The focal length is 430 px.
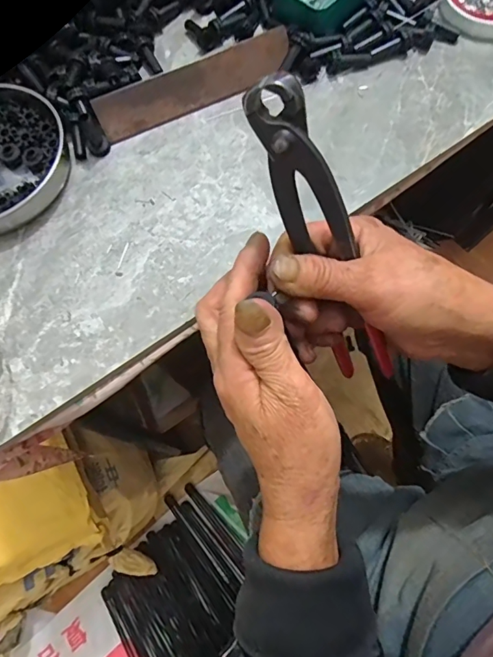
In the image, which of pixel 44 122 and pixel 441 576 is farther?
pixel 44 122

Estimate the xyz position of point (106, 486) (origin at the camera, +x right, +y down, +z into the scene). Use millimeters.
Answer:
(-267, 301, 830)

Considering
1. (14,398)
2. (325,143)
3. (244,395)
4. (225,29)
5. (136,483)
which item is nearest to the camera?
(244,395)

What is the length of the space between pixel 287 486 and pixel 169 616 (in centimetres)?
92.0

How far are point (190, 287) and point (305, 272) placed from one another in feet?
0.40

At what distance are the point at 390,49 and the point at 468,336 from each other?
0.30 metres

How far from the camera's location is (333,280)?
230 millimetres

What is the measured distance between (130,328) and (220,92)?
23.1 centimetres

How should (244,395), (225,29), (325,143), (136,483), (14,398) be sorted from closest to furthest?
(244,395), (14,398), (325,143), (225,29), (136,483)

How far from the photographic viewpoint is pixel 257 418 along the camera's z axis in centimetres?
21.7

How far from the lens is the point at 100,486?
0.82 meters

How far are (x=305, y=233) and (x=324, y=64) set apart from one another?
24.5cm

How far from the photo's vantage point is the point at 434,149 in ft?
1.19

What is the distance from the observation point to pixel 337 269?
0.23m

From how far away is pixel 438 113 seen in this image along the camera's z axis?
1.237 ft

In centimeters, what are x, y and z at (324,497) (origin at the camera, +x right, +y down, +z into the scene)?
(4.0, 8.7, 22.3)

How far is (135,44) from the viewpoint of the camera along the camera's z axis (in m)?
0.42

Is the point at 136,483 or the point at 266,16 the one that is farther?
the point at 136,483

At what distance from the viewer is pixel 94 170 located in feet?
1.24

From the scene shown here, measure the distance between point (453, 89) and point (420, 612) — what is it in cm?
42.7

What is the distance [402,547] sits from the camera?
0.37 meters

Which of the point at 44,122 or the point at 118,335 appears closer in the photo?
the point at 118,335

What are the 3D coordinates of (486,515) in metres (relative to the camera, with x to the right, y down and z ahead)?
(0.182, 0.142, 0.329)
